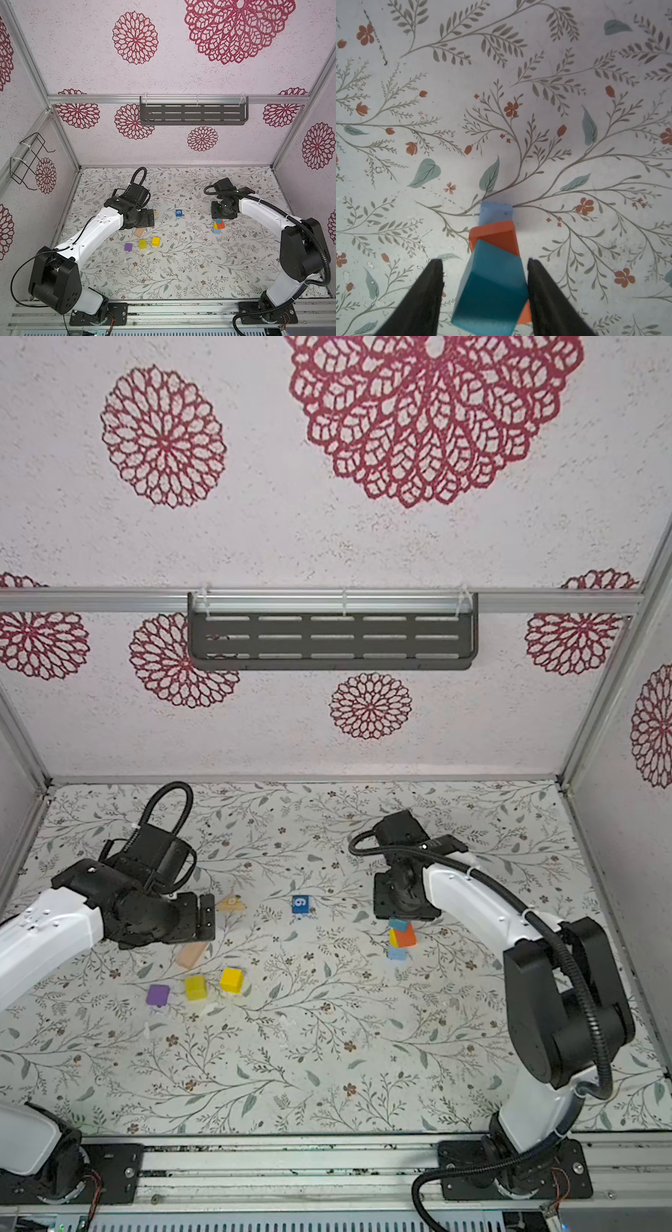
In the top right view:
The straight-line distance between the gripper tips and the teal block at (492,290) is 10 mm.
